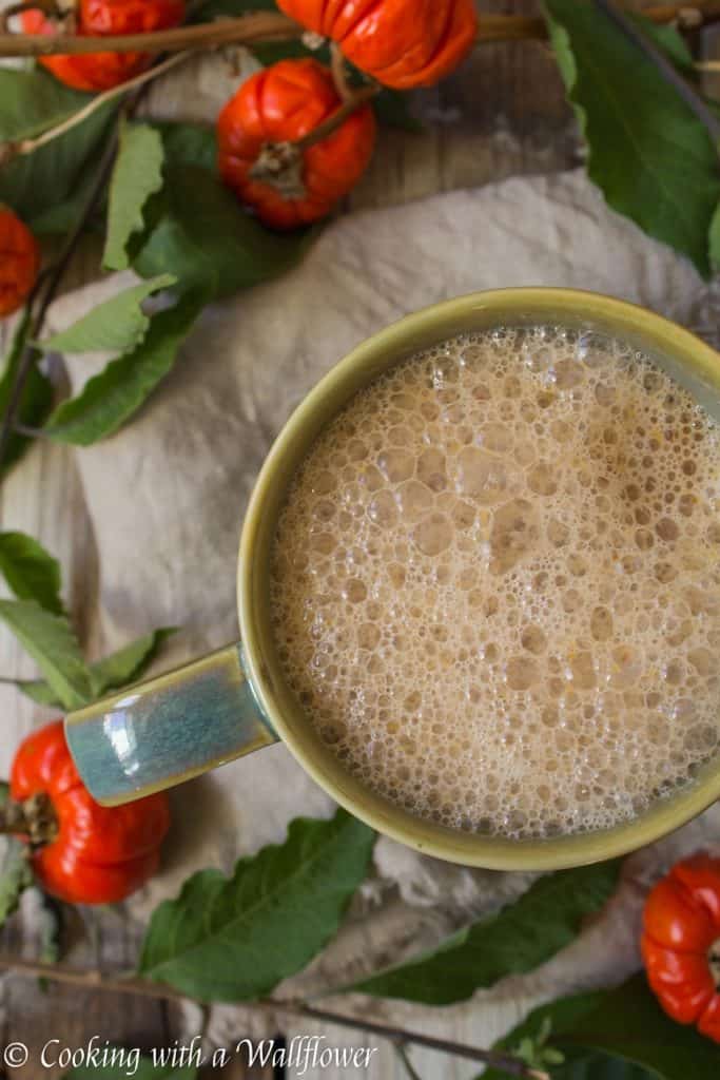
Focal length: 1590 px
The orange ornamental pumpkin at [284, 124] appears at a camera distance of 32.6 cm.
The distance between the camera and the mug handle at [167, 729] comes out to 26.9 cm.
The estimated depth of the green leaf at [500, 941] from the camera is 32.8 cm.
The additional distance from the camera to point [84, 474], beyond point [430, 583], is 6.5 cm.
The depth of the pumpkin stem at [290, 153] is 32.1 cm.
